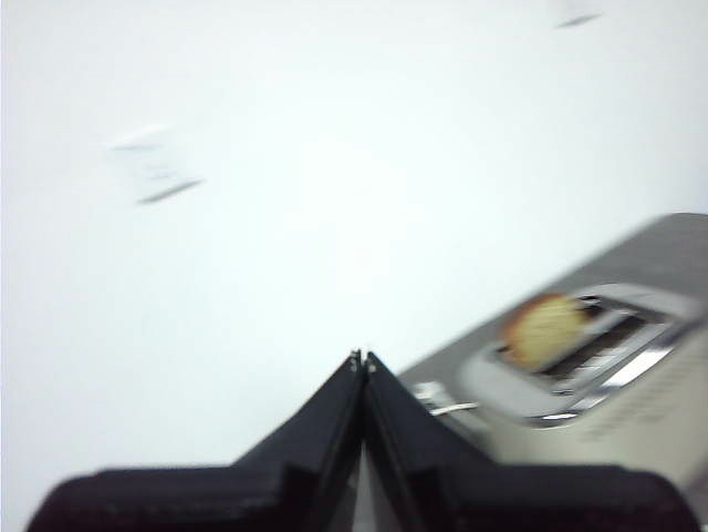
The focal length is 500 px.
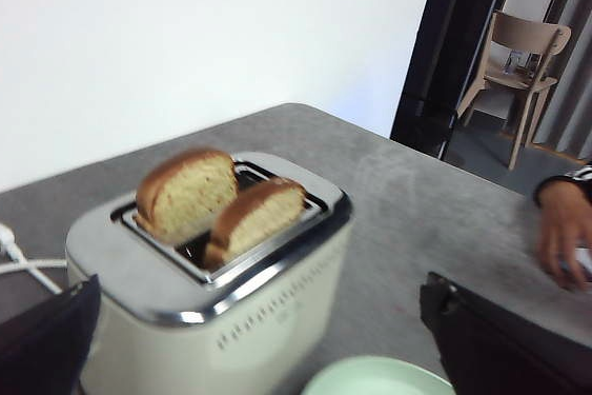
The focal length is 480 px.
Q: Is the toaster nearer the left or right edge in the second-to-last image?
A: right
